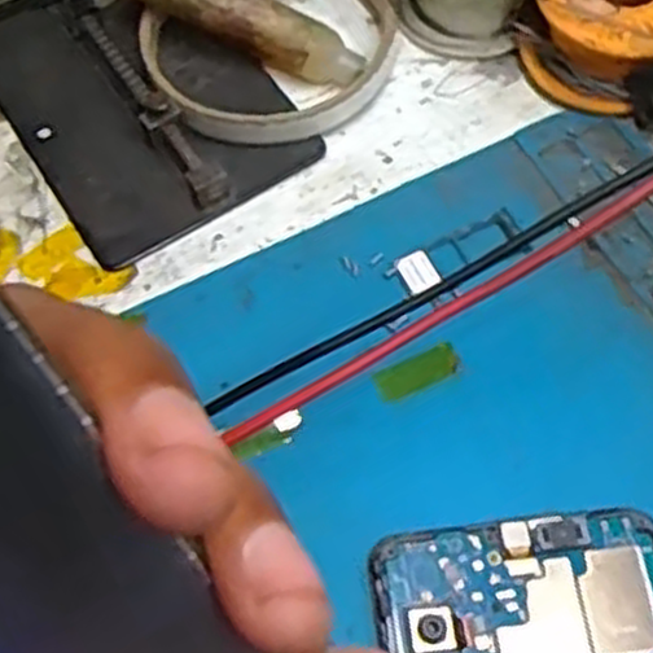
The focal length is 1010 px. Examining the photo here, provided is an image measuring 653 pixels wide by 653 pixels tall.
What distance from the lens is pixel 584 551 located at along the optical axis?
249 millimetres

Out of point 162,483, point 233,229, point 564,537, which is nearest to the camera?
point 162,483

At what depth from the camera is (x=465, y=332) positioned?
286mm

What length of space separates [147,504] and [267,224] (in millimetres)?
222

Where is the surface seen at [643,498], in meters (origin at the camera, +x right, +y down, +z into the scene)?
(0.082, 0.044, 0.261)

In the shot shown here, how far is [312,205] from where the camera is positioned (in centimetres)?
31.0

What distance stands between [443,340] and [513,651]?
0.286 feet

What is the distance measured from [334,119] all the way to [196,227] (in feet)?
0.182

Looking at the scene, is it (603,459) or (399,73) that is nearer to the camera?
(603,459)

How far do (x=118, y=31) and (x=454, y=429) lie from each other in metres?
0.187

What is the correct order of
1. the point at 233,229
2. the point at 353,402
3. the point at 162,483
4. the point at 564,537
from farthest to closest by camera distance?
the point at 233,229 → the point at 353,402 → the point at 564,537 → the point at 162,483

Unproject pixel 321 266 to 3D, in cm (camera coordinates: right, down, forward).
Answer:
(-0.1, -1.8, 29.5)

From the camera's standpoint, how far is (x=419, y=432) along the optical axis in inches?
10.72

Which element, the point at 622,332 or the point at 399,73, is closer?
the point at 622,332

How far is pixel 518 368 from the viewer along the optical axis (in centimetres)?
28.0

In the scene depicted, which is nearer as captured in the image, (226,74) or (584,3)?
(584,3)

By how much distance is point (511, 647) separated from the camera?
9.38 inches

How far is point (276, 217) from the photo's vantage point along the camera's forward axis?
309 millimetres

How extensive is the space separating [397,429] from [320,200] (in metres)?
0.080

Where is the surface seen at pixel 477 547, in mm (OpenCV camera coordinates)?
(38, 55, 250)

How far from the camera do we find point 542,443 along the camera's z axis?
270 mm

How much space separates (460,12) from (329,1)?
4.8 centimetres

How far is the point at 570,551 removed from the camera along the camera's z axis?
0.816 ft
